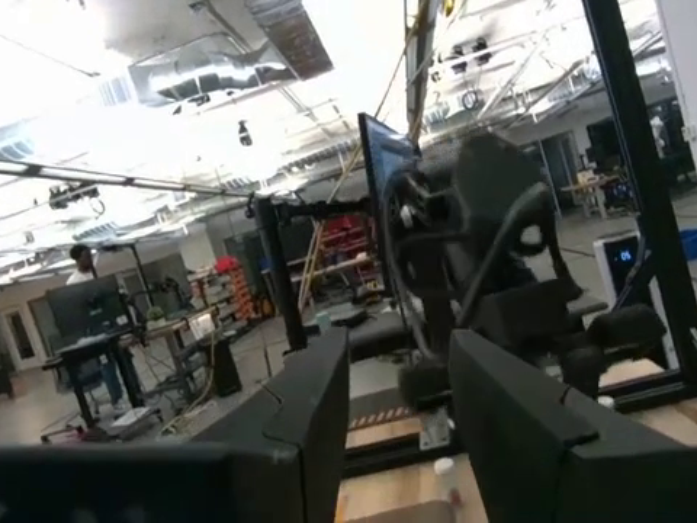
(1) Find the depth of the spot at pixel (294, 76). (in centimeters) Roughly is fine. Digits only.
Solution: 394
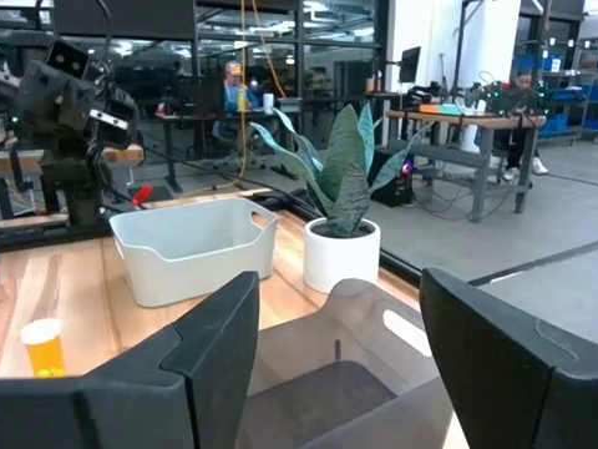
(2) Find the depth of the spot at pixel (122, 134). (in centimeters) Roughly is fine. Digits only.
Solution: 54
